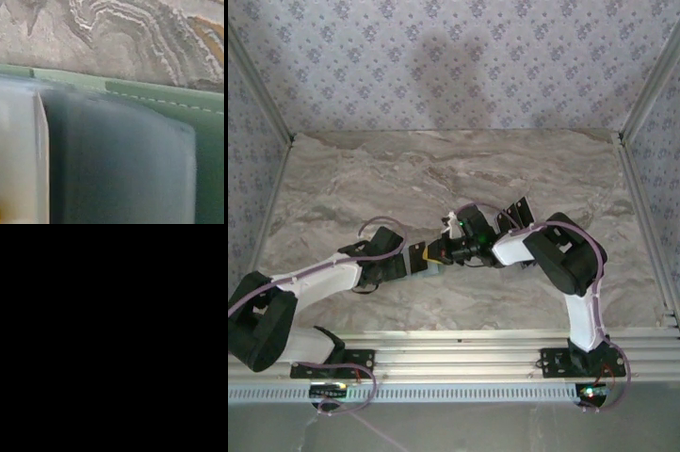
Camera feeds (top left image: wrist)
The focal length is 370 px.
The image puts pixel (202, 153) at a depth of 8.2 cm.
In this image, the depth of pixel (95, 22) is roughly 11.2 cm.
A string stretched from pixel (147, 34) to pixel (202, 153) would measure 3.3 cm.
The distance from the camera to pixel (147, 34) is 9.7 cm.
